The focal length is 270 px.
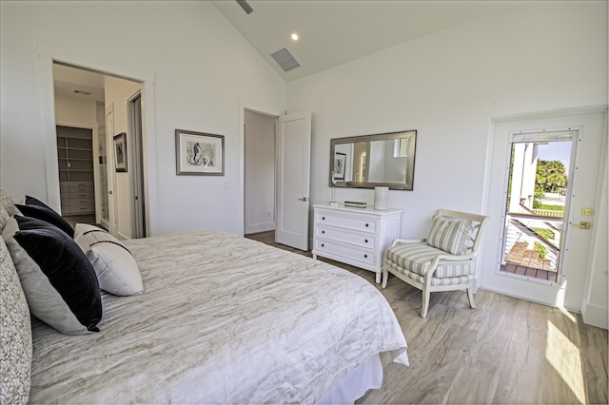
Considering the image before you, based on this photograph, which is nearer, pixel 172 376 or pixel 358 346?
pixel 172 376

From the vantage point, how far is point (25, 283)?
0.82 m

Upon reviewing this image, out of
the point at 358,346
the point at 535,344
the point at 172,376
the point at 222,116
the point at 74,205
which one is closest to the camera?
the point at 172,376

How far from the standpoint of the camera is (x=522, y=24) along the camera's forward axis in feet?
8.23

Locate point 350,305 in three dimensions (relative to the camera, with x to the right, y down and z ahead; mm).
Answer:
(220, 493, 1267)

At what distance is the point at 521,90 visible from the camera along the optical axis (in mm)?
2551

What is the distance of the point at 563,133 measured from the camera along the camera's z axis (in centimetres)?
251

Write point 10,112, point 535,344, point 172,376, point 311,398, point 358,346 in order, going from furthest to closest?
1. point 10,112
2. point 535,344
3. point 358,346
4. point 311,398
5. point 172,376

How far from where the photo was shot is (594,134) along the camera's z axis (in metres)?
2.36

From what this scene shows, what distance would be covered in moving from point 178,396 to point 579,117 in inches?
141

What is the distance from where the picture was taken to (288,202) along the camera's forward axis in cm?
455

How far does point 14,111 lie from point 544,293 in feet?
17.4

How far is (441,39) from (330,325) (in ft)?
10.9

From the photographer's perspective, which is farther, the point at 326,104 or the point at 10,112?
the point at 326,104

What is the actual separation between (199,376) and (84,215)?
8.30 meters

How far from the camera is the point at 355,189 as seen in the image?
12.8 ft

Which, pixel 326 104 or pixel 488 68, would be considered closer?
pixel 488 68

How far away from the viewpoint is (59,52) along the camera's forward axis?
2.56 metres

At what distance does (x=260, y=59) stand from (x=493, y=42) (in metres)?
3.10

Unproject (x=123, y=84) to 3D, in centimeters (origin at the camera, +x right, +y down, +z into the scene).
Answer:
(-275, -180, 402)

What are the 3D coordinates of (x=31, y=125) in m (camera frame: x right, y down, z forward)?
(-2.56, -0.73, 2.49)

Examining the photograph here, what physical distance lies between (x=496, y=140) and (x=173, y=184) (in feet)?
12.6

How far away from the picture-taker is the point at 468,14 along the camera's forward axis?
273 cm
